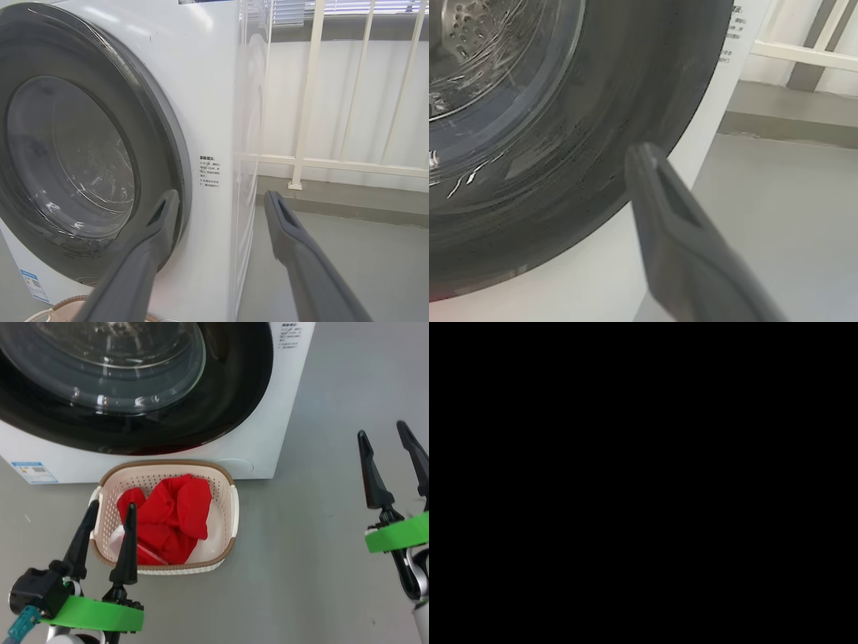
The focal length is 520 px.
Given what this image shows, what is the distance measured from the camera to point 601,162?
385 millimetres

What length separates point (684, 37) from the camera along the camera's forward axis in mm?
346

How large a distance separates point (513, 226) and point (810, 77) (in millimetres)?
1558

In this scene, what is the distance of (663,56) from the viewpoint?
35.2 centimetres

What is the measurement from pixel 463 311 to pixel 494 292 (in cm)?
3.5

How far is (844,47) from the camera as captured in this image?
1.69 meters

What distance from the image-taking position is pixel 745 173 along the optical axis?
4.352 feet

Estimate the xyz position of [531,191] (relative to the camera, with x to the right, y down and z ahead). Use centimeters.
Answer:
(-8.3, 2.4, 38.6)

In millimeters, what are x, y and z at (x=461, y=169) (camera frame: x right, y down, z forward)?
(-140, 9, 389)

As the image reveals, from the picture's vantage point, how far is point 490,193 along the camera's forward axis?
385 millimetres

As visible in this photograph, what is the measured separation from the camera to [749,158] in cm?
139.8

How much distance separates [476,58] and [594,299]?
269 millimetres

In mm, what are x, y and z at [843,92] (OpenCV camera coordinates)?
(647, -234, 1853)

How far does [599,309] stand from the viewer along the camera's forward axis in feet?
1.76

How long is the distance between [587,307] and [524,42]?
0.923ft

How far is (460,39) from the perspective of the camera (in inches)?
14.40

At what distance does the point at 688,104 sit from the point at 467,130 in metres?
0.17

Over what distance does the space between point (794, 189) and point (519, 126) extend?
103.4 cm
